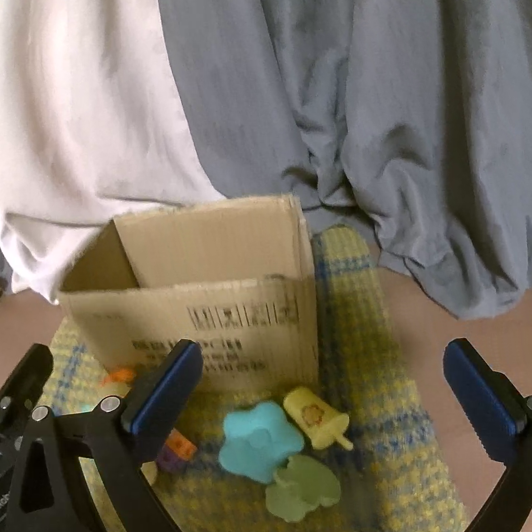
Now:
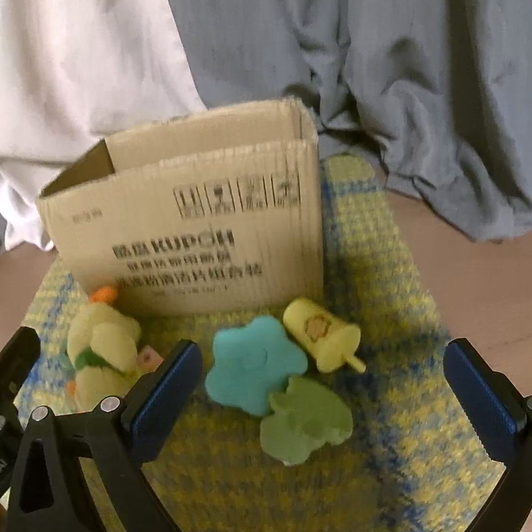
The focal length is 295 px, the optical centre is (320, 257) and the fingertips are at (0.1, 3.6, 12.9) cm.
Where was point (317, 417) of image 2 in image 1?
[311, 486]
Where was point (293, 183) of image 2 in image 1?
[292, 308]
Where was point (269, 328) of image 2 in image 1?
[272, 413]
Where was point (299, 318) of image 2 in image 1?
[297, 405]
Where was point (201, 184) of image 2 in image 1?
[213, 306]
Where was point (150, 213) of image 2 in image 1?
[167, 322]
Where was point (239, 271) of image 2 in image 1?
[245, 366]
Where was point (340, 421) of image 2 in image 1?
[330, 490]
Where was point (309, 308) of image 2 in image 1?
[306, 397]
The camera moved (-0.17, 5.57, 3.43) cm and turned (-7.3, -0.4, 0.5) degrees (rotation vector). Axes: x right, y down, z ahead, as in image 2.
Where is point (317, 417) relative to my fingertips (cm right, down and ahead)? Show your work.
In image 1: (311, 486)
Lens distortion: too large to triangulate
Depth by eye: about 16.2 cm
Right of the camera: about -0.2 cm
Down from the camera: about 9.9 cm
Offset = (right, down, depth) - fingertips = (-0.2, 9.9, 16.2) - (0.1, 3.6, 12.9) = (-0.3, 6.3, 3.3) cm
Would closing now pinch that exact spot? no
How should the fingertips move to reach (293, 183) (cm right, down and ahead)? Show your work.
In image 1: (292, 308)
Lens distortion: small
With the camera's turn undone = (292, 308) rotated by (7.3, 0.4, -0.5) degrees = (295, 270)
Parallax in y = 270 - 183 = 87 px
Pixels from centre = 270 - 257 = 13 px
Depth = (focal length * move down - pixels from centre * move ahead) / parallax = (295 * 5.57 - 13 * 3.43) / 87 = (1643.15 - 44.59) / 87 = 1598.56 / 87 = 18.4 cm
Right of the camera = (x - centre x) * depth / focal length = (293 - 320) * 18.4 / 295 = -1.7 cm
Down from the camera = (y - centre y) * depth / focal length = (183 - 257) * 18.4 / 295 = -4.6 cm
Offset = (right, down, depth) - fingertips = (-1.7, -4.6, 18.4) - (0.1, 3.6, 12.9) = (-1.8, -8.2, 5.5) cm
Would closing now pinch that exact spot? no
